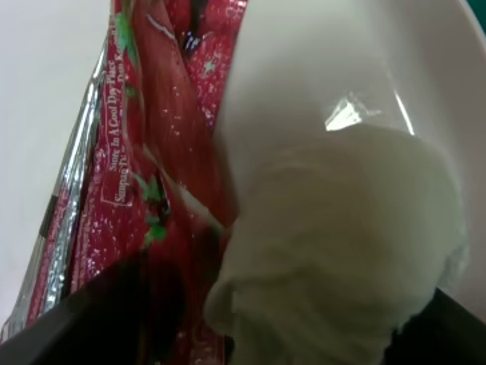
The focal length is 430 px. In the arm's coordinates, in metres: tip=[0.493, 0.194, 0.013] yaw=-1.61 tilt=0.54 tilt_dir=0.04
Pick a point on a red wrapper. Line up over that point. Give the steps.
Red wrapper: pixel (156, 206)
Spot straight below the gripper: (256, 283)
Error right in the image ≈ -0.021 m
Error up in the image ≈ 0.017 m
Image right, in the arm's axes = (cos(yaw), sin(yaw)) = (cos(-1.61), sin(-1.61)) = (-0.039, -0.999)
Image up, in the arm's axes = (-sin(yaw), cos(yaw)) = (0.999, -0.039)
Move = error right * image right + error up * image up = -0.021 * (-0.039, -0.999) + 0.017 * (0.999, -0.039) = (0.018, 0.020) m
Goal = tip + move = (0.493, 0.194) + (0.018, 0.020) = (0.511, 0.214) m
Length of the move = sqrt(0.018^2 + 0.020^2) = 0.027 m
Lined up to begin with (within 0.02 m)? 0.027 >= 0.02, so no
